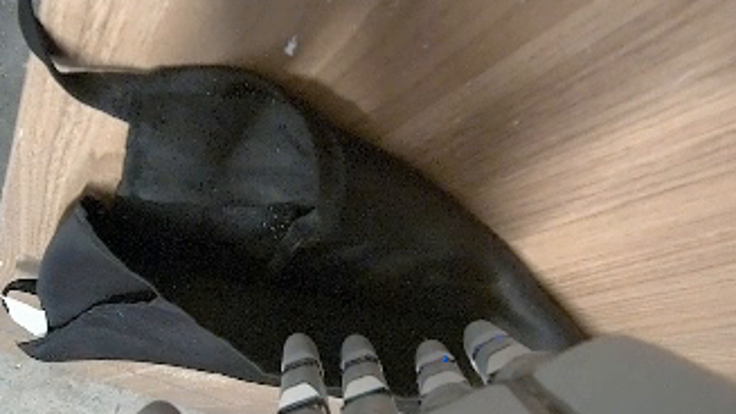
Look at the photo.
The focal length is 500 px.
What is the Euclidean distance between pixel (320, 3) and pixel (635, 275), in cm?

Approximately 17.5 cm.

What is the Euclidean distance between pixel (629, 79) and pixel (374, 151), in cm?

Approximately 7.4 cm.

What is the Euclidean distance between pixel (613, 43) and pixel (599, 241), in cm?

Approximately 9.6 cm.

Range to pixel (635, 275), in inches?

Maybe 9.2 in.

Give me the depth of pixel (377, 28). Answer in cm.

Close to 14.5 cm.

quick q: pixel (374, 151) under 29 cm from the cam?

yes

